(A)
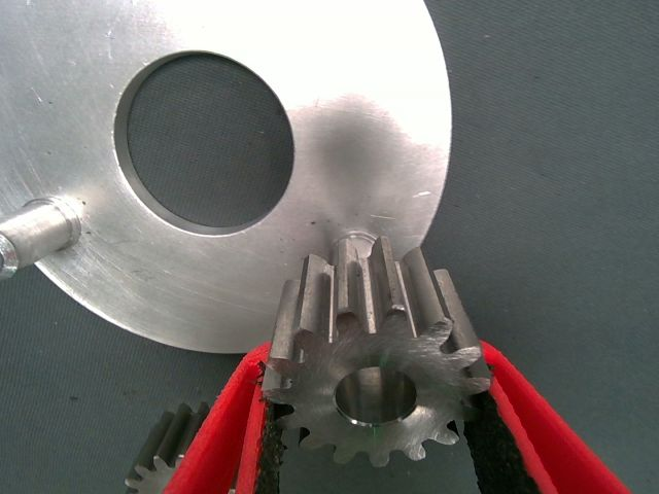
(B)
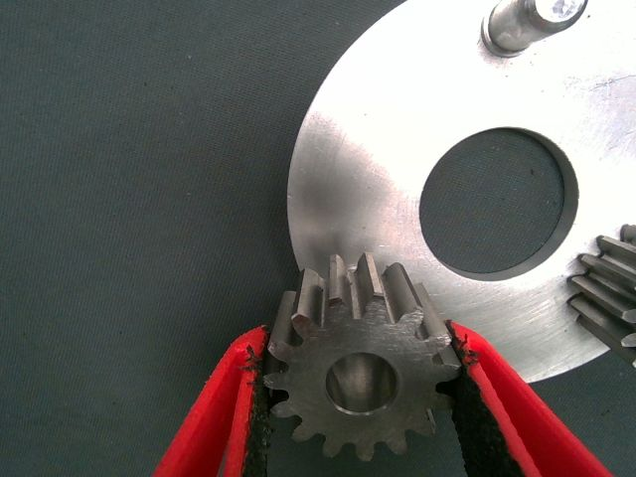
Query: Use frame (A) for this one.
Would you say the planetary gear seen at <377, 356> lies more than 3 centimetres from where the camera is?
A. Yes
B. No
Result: A.
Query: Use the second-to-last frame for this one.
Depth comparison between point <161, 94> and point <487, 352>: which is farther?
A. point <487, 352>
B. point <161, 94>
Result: B.
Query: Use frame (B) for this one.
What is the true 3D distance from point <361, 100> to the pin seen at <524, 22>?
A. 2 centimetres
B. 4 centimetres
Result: B.
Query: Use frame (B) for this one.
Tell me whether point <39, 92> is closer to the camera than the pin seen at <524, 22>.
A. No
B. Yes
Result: A.
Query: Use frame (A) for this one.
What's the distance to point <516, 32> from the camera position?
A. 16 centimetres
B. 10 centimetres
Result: B.
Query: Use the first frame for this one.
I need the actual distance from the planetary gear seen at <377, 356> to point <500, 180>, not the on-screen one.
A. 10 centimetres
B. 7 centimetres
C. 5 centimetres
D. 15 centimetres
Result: B.
